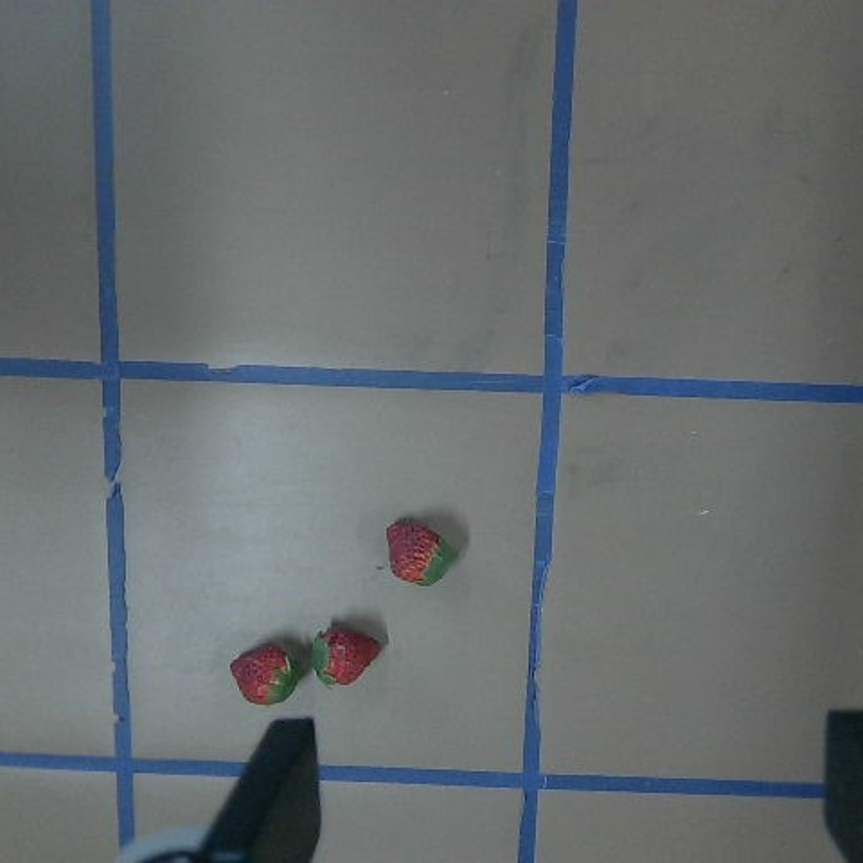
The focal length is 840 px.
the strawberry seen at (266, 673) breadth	3.3 cm
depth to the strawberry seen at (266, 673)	46.2 cm
